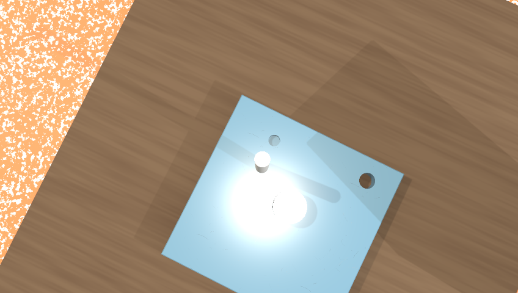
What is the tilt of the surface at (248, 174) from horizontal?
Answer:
0°
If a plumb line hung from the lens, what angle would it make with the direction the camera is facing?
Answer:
6°
